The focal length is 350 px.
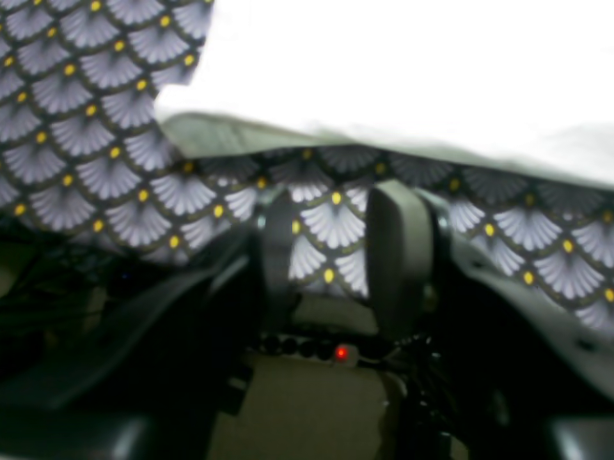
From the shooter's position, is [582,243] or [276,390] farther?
[276,390]

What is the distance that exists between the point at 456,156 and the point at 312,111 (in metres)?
0.070

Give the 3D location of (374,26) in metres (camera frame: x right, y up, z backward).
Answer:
(0.038, 0.113, -0.191)

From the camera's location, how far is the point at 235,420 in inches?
35.38

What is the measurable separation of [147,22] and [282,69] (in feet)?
0.268

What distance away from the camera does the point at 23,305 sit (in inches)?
29.47

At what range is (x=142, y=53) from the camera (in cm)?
20.0

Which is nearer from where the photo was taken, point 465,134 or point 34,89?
point 465,134

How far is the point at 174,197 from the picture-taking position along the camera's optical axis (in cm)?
18.4

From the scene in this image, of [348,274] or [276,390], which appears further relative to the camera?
[276,390]

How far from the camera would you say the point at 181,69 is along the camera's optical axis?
0.648 ft

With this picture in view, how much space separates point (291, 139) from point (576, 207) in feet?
0.485

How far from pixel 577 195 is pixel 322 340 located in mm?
723

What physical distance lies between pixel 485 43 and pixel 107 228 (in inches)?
8.76

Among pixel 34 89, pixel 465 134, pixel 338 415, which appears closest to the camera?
pixel 465 134

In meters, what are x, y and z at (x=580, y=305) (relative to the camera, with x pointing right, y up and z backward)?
(0.134, -0.037, -0.157)

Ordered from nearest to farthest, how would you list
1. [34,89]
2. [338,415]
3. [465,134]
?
[465,134]
[34,89]
[338,415]

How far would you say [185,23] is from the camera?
201mm

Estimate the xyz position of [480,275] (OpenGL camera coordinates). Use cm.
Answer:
(3.9, -1.0, -7.4)

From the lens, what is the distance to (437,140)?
15.3 centimetres

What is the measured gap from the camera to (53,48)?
0.667ft

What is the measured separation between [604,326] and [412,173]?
12.0 centimetres

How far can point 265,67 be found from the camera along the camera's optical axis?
0.191 metres
